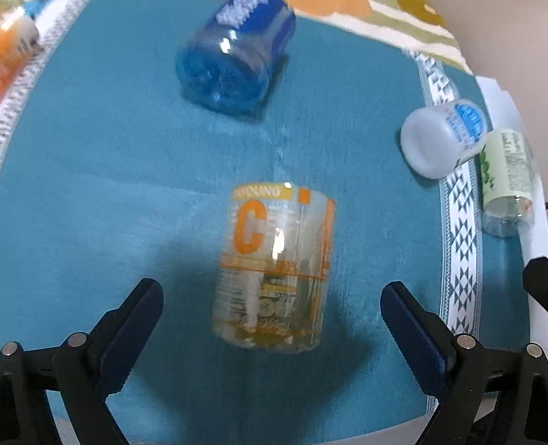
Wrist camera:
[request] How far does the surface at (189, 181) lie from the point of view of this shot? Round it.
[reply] Close to 18 cm.
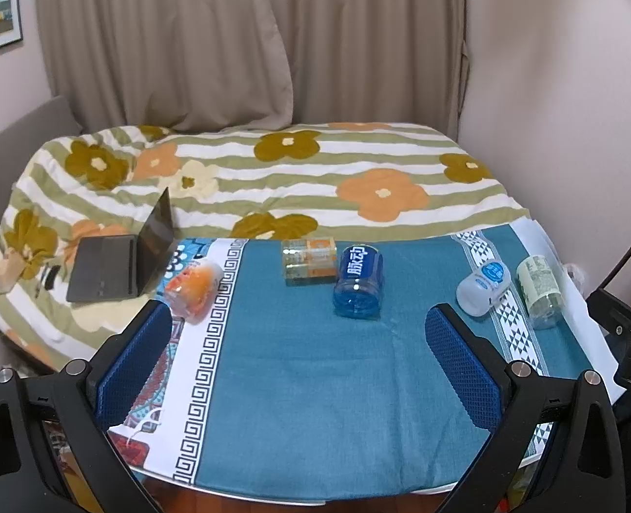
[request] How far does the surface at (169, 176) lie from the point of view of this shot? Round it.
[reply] Close to 102 cm.
